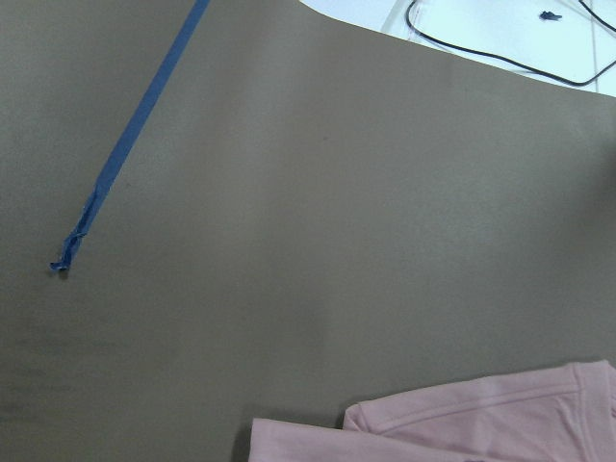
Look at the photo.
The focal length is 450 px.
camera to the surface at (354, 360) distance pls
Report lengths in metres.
0.248 m.
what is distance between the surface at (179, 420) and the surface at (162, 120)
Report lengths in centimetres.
Around 18.5 cm, point to point.
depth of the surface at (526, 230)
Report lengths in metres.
Estimated at 0.300 m.
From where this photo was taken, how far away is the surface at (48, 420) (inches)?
About 8.4 in.
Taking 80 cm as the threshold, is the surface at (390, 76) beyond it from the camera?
no
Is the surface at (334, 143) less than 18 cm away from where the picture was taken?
no
